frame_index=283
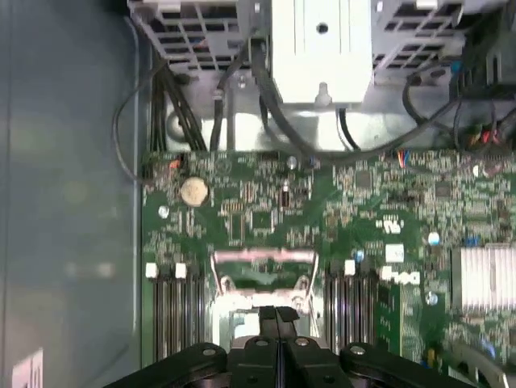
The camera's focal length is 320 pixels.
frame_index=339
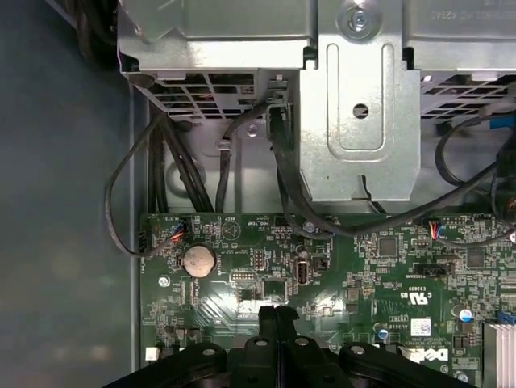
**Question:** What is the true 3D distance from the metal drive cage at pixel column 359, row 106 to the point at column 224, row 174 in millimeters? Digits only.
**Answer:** 116

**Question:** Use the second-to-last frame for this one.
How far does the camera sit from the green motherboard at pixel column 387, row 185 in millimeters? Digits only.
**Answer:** 233

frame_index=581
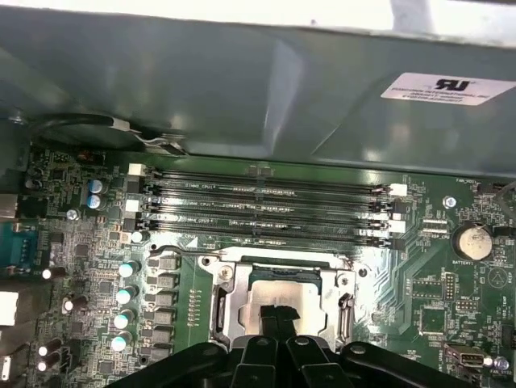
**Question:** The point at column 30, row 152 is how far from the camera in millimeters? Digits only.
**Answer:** 193

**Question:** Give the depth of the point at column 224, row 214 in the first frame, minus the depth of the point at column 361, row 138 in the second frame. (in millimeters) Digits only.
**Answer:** 108

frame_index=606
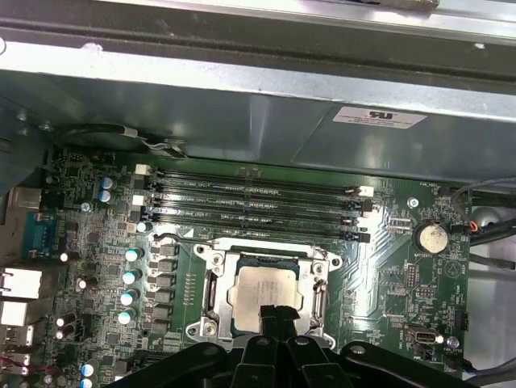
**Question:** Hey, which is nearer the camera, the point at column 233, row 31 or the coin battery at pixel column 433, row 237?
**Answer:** point at column 233, row 31

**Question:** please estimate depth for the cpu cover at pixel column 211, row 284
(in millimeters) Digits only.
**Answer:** 216

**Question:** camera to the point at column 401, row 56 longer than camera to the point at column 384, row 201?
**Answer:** no

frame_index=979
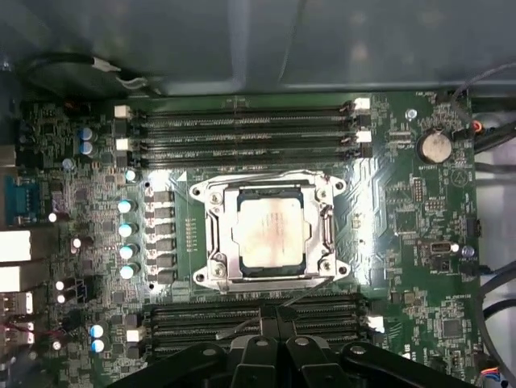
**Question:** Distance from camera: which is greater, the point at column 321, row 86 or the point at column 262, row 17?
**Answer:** point at column 321, row 86

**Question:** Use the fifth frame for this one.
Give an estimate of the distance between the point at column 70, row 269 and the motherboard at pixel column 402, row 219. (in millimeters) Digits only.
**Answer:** 221

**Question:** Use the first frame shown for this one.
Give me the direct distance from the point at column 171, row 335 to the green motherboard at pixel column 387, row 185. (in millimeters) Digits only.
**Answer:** 191

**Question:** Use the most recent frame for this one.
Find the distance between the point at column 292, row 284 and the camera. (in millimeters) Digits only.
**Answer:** 209

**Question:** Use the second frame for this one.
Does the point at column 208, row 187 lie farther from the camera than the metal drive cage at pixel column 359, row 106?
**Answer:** yes

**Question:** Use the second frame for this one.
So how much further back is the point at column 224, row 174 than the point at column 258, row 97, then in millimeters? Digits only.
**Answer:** 57

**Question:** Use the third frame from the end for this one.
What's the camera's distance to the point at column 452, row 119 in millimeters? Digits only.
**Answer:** 110

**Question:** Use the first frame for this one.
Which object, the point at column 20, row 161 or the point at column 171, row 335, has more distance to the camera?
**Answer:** point at column 171, row 335

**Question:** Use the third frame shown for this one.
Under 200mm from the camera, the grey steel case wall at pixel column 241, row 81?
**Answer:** yes

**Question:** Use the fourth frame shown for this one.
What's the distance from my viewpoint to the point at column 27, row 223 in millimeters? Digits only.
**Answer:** 208

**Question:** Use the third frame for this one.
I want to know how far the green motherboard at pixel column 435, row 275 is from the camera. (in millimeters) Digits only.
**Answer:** 193

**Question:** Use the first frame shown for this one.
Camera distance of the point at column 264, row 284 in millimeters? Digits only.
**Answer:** 232

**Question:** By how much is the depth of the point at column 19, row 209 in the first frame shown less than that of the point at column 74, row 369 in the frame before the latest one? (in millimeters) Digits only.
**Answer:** 95

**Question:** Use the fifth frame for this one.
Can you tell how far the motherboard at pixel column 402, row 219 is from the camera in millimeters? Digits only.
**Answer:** 215

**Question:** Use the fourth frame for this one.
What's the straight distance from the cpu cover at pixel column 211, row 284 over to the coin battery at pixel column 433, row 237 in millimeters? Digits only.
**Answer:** 156

